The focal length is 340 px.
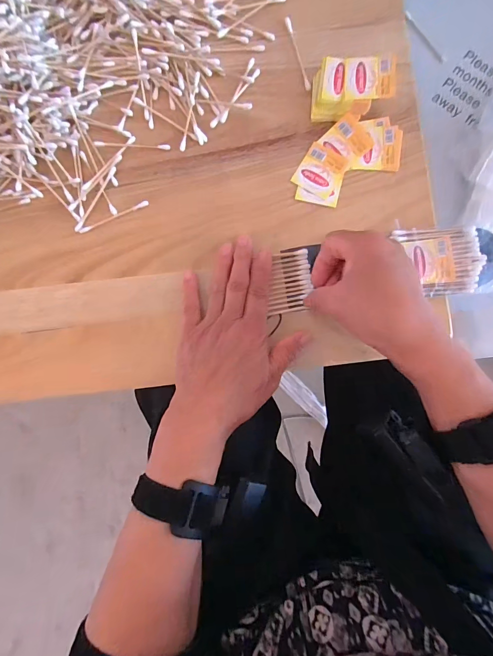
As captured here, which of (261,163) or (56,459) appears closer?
(261,163)

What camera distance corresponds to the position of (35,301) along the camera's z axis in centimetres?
32.9

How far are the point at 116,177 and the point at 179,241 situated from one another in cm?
8.6

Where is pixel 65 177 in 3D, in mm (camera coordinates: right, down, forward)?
(-172, -142, 323)

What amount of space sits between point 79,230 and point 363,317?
27.2 centimetres

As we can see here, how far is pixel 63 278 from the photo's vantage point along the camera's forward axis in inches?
12.99

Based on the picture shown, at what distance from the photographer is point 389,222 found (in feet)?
1.044

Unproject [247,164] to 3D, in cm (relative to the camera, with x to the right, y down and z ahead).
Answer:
(0.1, -15.8, 32.7)

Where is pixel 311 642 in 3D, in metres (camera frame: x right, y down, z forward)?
(0.045, 0.220, 0.238)

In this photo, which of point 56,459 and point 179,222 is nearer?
point 179,222

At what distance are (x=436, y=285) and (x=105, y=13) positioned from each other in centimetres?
39.8

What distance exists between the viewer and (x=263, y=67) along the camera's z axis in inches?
12.87

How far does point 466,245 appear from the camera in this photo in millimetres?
303

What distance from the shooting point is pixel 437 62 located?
0.376 m

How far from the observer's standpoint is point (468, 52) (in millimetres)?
372

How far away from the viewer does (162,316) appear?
1.044ft

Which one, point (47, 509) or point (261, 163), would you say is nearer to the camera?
point (261, 163)

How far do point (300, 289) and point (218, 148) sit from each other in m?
0.157

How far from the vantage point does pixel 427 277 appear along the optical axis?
0.307 meters

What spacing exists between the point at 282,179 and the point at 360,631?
0.364 metres

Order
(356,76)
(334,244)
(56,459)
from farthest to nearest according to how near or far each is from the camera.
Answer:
(56,459)
(356,76)
(334,244)

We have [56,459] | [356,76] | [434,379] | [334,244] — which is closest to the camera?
[434,379]

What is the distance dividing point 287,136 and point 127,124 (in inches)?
6.07
